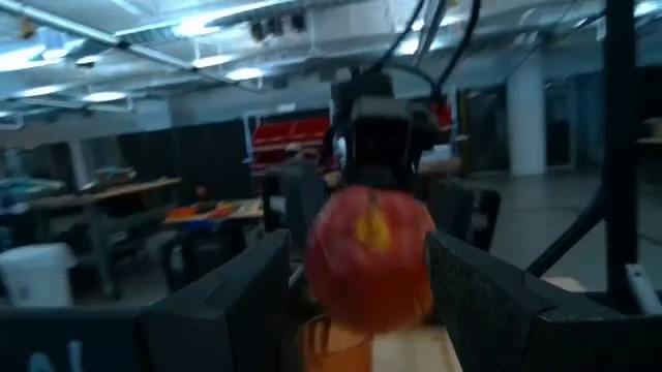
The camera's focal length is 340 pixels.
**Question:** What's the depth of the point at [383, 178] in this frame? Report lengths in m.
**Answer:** Approx. 0.28 m.

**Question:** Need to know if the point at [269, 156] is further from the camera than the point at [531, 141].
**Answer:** No.

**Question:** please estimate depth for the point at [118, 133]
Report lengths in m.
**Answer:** Approx. 4.93 m.

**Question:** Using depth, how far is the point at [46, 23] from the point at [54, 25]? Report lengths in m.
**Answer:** Approx. 0.07 m.

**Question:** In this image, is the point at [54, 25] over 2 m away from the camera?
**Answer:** Yes.

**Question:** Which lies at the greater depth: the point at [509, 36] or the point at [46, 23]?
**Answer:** The point at [509, 36].

